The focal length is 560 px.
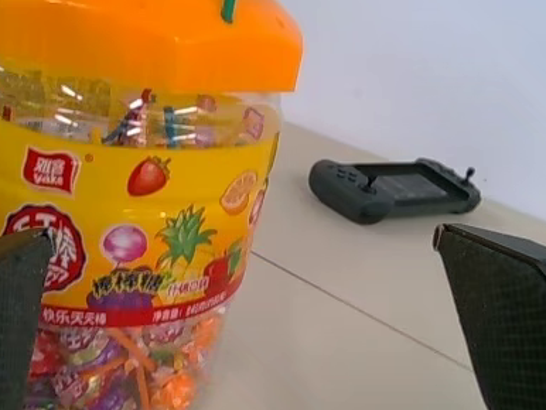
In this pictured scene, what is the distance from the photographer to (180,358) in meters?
0.21

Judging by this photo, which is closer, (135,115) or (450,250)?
(450,250)

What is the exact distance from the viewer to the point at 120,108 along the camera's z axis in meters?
0.14

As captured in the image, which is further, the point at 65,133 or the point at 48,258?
the point at 65,133

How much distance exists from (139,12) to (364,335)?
0.809 ft

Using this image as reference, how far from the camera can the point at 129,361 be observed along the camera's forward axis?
7.50 inches

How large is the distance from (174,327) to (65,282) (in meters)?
0.04

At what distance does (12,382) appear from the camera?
75mm

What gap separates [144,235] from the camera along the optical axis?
0.16 meters

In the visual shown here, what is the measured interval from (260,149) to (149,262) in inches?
1.95

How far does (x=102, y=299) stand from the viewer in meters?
0.17

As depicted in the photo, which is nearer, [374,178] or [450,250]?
[450,250]

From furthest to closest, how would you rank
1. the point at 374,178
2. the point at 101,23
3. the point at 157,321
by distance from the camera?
the point at 374,178 → the point at 157,321 → the point at 101,23

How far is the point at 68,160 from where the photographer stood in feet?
0.47

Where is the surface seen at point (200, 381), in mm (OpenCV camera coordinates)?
(-32, 75, 234)

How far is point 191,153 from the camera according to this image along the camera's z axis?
0.507 ft

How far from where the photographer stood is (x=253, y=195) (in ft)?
0.61

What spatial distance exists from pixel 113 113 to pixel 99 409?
0.388 feet

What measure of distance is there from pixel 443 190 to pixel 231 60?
48.3 cm

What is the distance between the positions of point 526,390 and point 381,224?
1.427 ft

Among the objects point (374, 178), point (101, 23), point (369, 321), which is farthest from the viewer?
point (374, 178)

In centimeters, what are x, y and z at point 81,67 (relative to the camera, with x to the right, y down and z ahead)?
(-4.9, -3.5, 13.6)

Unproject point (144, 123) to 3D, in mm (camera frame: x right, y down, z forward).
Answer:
(-35, -22, 145)
